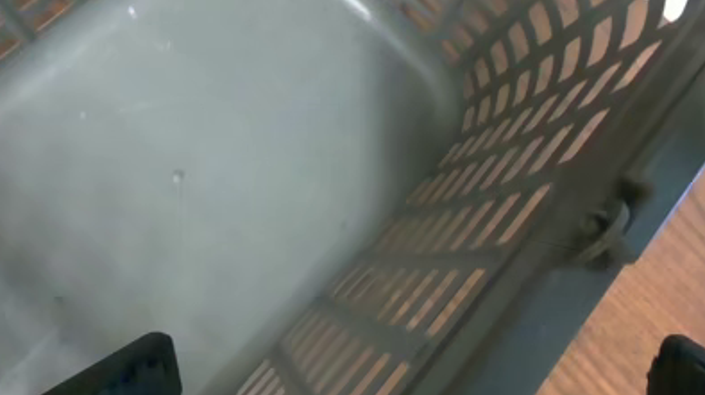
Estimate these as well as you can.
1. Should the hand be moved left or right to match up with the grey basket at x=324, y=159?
Confirmed: left.
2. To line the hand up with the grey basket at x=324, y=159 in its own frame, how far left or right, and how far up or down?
Go 5.8 centimetres to the left and 9.7 centimetres down.
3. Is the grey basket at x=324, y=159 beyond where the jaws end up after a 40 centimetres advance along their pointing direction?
No.
